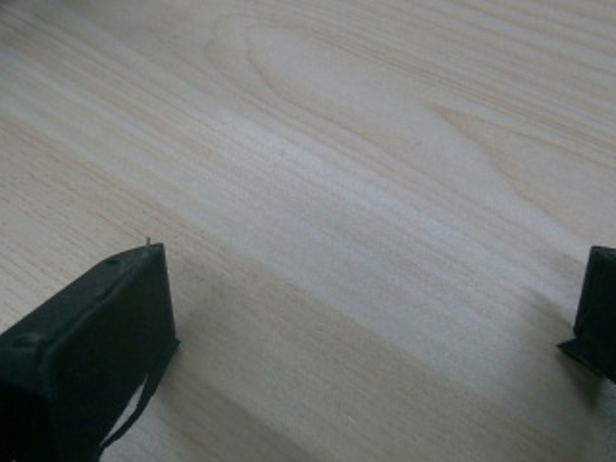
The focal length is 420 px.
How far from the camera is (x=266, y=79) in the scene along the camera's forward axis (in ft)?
0.465

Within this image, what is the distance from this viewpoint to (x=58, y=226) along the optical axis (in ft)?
0.413

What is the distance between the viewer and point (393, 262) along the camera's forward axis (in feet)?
0.370

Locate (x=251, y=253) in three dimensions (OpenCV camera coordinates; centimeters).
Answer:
(-1.5, 0.6, 11.8)

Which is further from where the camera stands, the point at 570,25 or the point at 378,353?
the point at 570,25

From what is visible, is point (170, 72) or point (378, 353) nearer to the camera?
point (378, 353)

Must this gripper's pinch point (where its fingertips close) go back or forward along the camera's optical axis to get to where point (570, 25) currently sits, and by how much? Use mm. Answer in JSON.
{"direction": "forward", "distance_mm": 30}

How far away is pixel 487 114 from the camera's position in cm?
13.0

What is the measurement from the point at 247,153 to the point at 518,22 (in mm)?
107

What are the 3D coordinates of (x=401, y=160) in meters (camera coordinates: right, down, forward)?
(0.029, -0.021, 0.126)

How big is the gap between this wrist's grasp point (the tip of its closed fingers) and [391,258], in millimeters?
7

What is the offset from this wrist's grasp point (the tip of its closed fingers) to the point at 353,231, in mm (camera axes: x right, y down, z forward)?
(-3, -6, 6)

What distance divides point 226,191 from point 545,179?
0.095 meters

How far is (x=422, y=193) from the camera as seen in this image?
12.1 cm

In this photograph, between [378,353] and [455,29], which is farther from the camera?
[455,29]

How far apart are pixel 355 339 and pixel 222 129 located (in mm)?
77

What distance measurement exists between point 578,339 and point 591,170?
0.059m

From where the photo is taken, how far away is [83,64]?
5.88 inches

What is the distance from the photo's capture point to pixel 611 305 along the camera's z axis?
74 millimetres

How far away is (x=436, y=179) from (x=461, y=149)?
0.045 ft

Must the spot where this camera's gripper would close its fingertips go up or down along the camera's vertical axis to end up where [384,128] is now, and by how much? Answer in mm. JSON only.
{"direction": "up", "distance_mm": 39}

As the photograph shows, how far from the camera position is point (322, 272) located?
0.371ft

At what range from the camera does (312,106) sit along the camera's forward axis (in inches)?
5.36

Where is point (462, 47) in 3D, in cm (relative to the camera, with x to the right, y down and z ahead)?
(5.4, -6.4, 14.1)

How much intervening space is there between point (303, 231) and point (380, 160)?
3.3 cm
